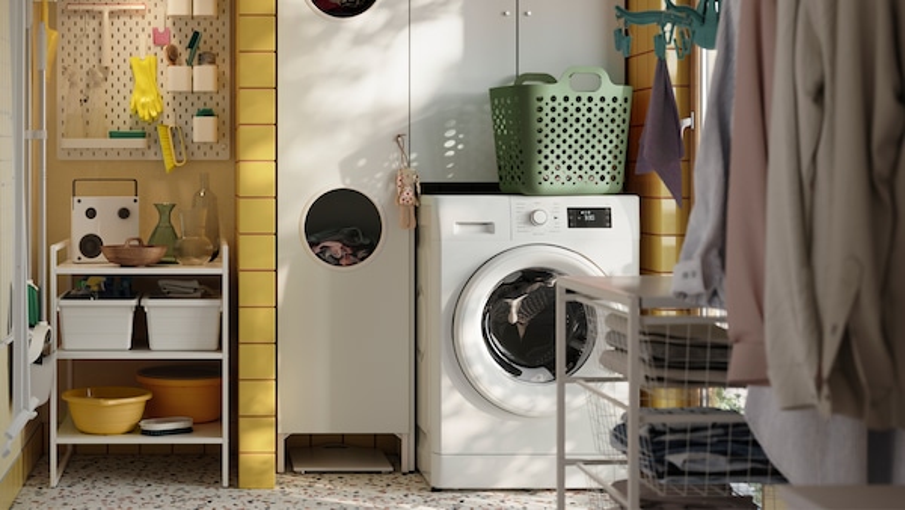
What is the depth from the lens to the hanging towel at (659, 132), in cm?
307.8
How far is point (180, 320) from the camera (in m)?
4.40
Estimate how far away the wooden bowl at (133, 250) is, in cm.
440.2
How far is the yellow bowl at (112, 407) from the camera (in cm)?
441.0
